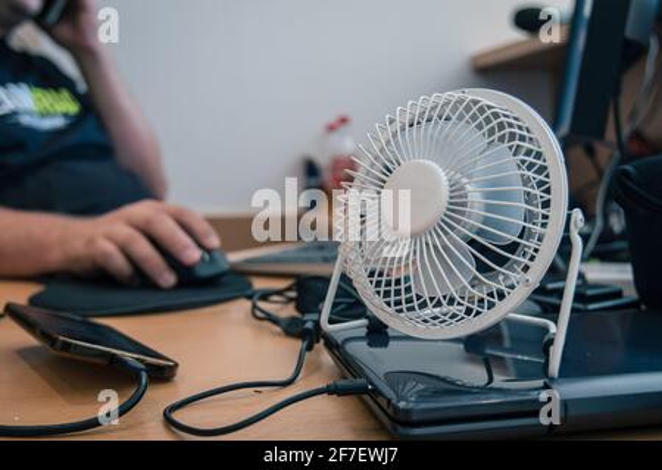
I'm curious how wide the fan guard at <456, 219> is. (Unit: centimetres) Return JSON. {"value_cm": 14.3}
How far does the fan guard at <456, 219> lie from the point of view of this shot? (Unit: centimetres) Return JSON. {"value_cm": 53.7}
